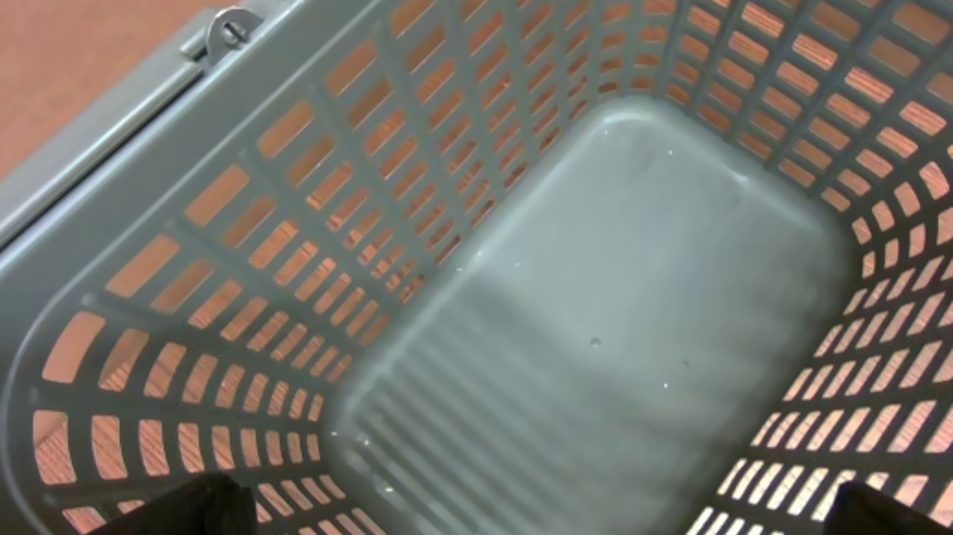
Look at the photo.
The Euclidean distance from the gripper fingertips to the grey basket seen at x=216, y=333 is 0.190 m.
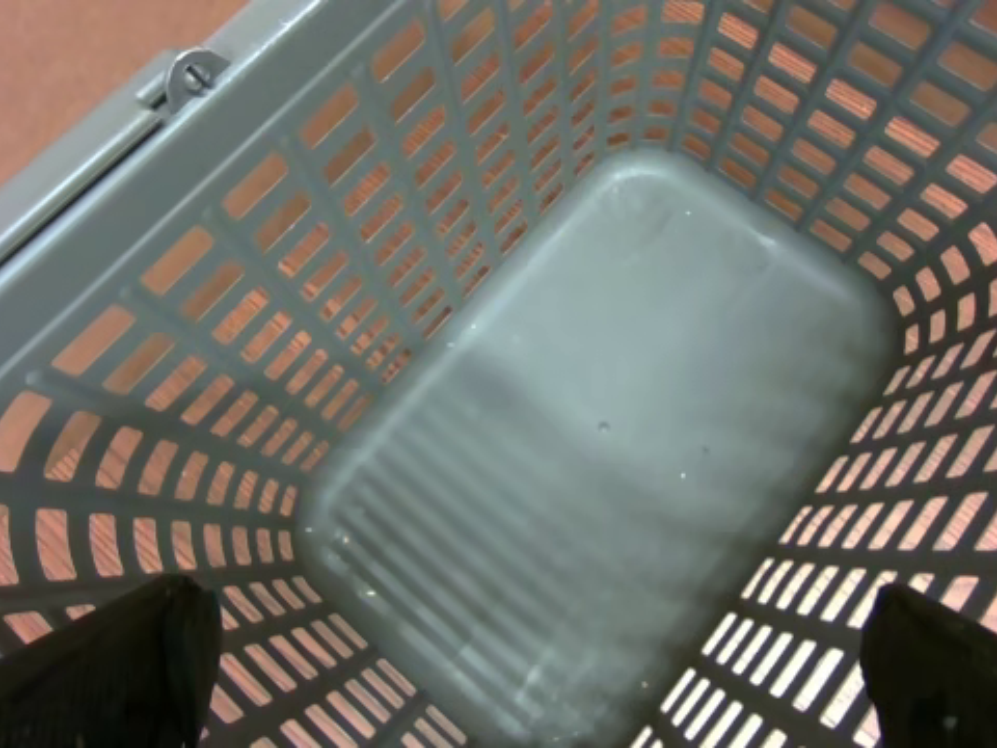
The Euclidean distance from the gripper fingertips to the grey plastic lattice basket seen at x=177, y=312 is 0.192 m.
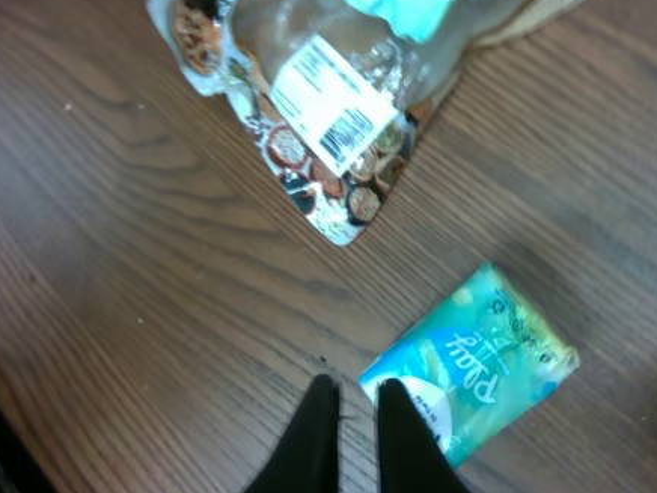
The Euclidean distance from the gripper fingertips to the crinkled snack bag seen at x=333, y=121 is 0.140 m.
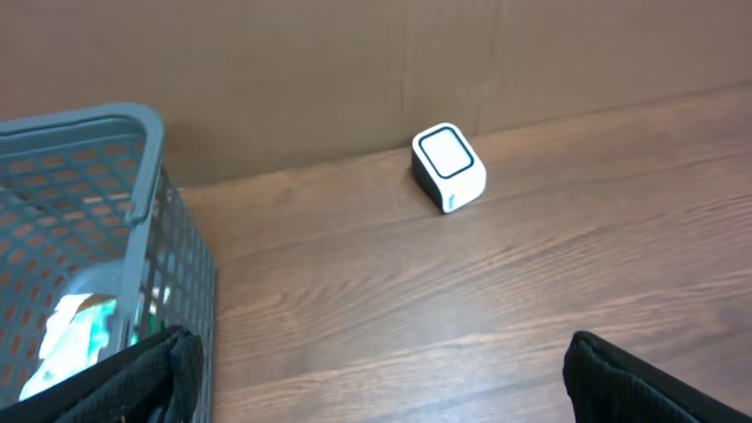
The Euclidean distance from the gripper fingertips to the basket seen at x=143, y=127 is 0.399 m.
